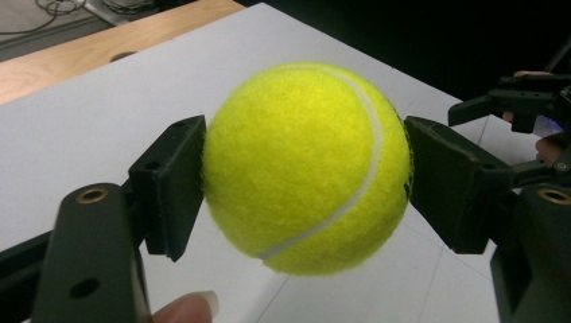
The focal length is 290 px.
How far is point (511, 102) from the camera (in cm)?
28.5
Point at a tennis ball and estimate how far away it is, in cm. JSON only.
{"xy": [306, 158], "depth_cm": 7.9}
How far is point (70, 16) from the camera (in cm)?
157.2
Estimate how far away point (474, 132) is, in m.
0.362
